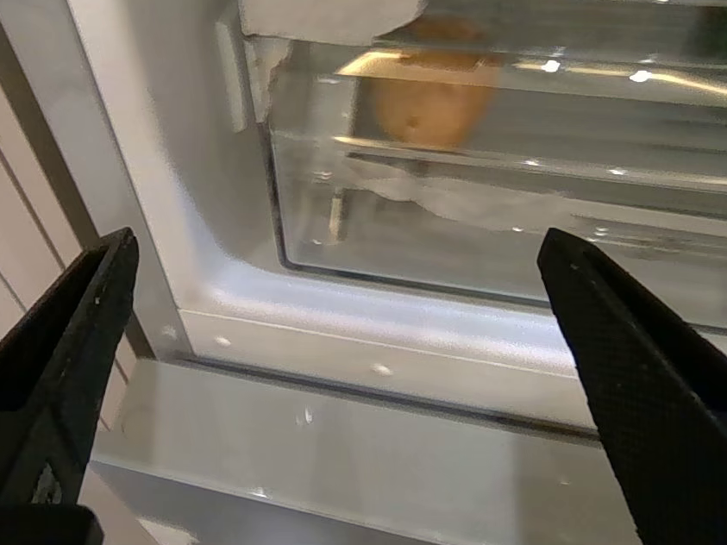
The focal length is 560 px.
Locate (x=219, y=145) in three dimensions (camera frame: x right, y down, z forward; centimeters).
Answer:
(-5.7, -5.0, 21.6)

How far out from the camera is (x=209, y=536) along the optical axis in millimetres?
314

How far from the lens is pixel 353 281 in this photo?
10.60 inches

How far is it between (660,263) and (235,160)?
0.613 feet

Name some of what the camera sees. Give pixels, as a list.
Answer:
- clear fridge drawer [517, 209]

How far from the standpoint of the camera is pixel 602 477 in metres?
0.278

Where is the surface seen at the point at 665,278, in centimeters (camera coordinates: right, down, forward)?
(13.0, 0.3, 26.1)

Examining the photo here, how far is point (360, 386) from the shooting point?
29.3 cm

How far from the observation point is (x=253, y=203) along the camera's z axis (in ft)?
0.803

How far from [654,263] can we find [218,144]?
0.192 metres

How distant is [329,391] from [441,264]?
3.56 inches

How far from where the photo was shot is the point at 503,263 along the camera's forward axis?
26.0cm

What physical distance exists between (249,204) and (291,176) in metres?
0.023

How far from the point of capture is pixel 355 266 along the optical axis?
0.875 feet

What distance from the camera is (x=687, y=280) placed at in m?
0.260

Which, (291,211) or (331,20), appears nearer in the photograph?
(331,20)

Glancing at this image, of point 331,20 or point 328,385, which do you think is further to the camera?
point 328,385
